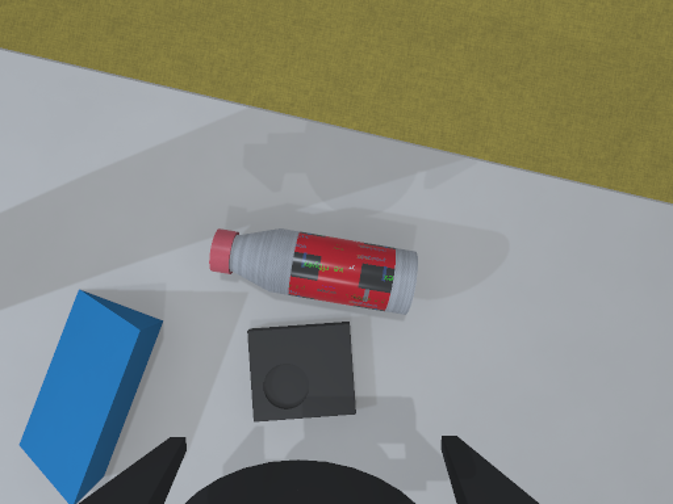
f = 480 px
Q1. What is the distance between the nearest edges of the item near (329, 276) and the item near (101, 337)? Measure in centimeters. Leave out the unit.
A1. 6

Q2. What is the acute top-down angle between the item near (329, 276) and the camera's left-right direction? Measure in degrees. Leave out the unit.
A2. 10

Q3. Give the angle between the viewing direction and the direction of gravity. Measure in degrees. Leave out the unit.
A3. 1

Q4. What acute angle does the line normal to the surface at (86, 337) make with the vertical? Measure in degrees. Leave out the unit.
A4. 33

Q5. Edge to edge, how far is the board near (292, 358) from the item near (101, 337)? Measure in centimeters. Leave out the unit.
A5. 6

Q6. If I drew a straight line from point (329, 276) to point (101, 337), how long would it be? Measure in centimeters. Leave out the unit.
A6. 16

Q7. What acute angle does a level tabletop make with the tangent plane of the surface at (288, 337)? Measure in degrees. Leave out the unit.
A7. 0

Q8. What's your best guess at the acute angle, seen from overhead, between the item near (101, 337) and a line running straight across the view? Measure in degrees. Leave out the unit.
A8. 69

